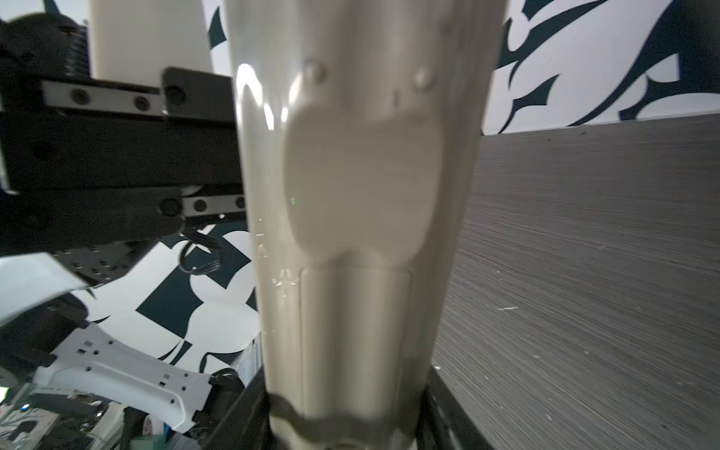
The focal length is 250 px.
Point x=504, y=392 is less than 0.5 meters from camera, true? Yes.
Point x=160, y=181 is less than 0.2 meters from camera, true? Yes.
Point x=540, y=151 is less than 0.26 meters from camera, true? No.
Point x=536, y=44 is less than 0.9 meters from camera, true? Yes.
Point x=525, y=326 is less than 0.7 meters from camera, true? Yes.
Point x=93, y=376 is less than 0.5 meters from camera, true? Yes.
